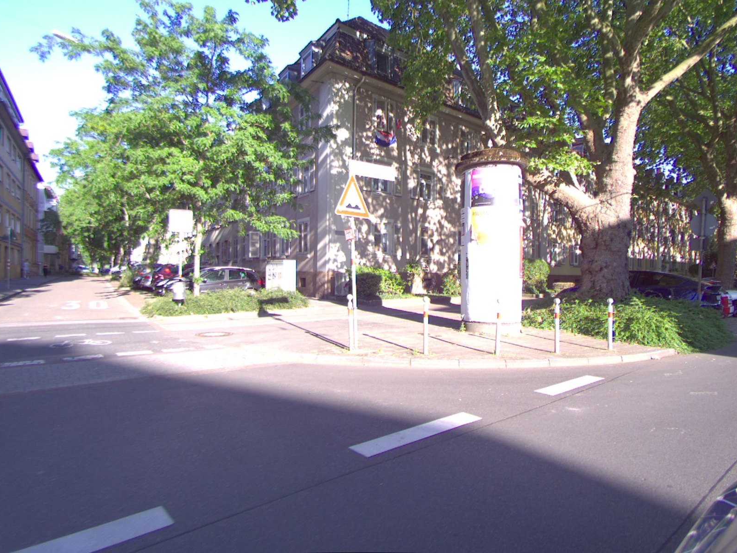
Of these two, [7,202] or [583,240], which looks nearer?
[583,240]

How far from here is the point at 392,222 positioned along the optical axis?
23031 millimetres

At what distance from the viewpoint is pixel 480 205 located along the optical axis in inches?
412

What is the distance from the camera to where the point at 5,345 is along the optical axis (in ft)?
24.9

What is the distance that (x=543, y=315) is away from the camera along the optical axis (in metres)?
12.0

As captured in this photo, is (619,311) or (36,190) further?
(36,190)

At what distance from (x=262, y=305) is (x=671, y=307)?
11.5 meters

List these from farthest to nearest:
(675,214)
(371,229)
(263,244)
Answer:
1. (675,214)
2. (263,244)
3. (371,229)

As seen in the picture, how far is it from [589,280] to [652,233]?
138 feet

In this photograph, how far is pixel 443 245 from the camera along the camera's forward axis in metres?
25.6

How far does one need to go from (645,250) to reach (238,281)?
141 ft

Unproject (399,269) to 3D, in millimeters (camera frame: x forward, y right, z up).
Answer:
(21344, 1430, 319)

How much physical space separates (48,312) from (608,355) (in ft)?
52.8

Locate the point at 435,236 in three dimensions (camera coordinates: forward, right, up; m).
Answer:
(25.14, 3.69, 2.12)

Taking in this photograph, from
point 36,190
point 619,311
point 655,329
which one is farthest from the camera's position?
point 36,190

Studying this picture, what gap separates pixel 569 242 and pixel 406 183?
18.4 m

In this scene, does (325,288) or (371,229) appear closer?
(325,288)

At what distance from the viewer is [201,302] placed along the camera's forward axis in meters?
14.0

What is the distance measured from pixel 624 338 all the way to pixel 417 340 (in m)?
4.53

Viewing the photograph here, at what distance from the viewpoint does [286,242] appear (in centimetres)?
2495

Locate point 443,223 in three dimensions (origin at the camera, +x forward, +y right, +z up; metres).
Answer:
(25.57, 4.21, 2.84)

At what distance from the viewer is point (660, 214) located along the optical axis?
160 ft

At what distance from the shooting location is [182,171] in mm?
14456
